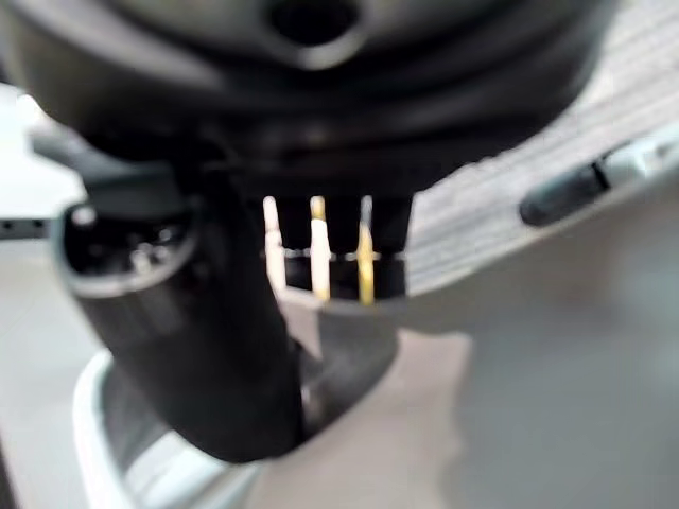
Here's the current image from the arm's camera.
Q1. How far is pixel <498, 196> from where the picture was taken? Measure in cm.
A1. About 56.2 centimeters.

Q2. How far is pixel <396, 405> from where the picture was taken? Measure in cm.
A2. About 8.7 centimeters.

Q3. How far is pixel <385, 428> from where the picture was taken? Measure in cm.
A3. About 8.4 centimeters.

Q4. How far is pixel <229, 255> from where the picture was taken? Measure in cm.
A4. About 6.1 centimeters.

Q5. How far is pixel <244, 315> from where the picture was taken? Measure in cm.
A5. About 6.5 centimeters.

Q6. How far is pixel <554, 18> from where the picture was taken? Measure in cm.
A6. About 4.2 centimeters.

